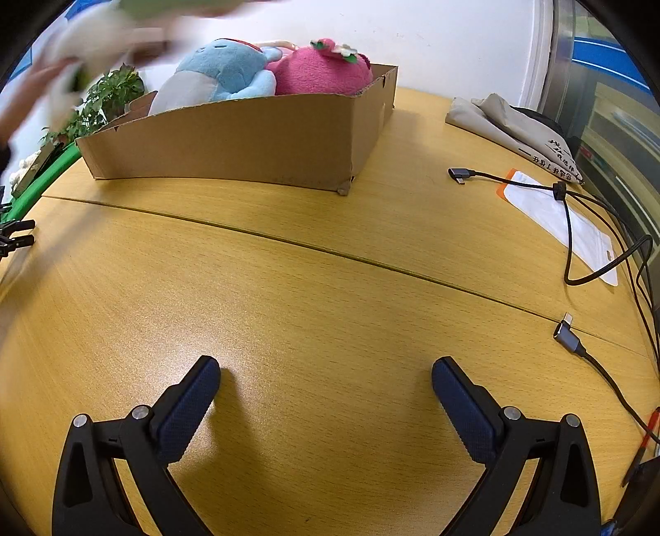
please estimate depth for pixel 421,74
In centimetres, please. approx. 54.5 cm
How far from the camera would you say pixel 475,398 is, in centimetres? approx. 7.2 cm
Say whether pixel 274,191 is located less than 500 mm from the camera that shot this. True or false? true
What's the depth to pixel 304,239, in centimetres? approx. 16.4 cm
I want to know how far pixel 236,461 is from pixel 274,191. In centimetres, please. approx. 19.1 cm
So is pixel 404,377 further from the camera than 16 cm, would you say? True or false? false
